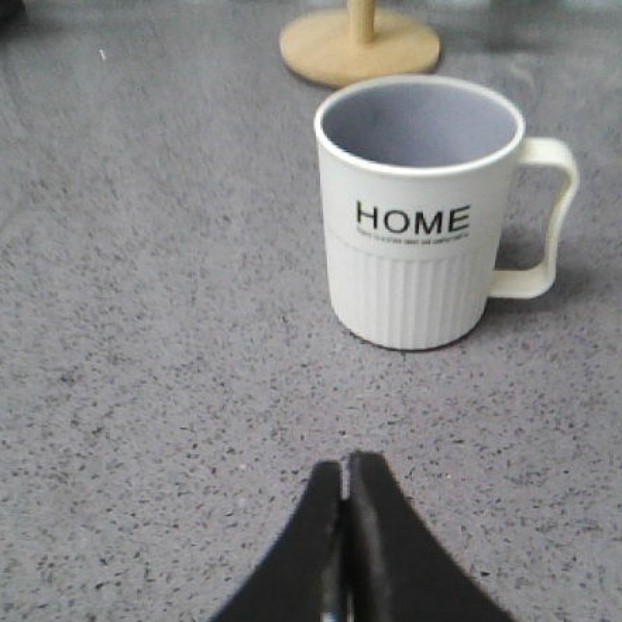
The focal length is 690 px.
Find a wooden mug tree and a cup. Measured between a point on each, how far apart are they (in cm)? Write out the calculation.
Wooden mug tree: at (336, 48), depth ≈ 53.1 cm
Cup: at (421, 151), depth ≈ 32.4 cm
Gap in the image plane ≈ 13.5 cm
Depth gap = 53.1 − 32.4 = 20.7 cm
Total distance = √(gap in the image plane² + depth gap²) = √(13.5² + 20.7²) = 24.7 cm
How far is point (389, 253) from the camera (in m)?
0.28
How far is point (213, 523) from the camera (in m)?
0.25
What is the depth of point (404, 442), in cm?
27.7
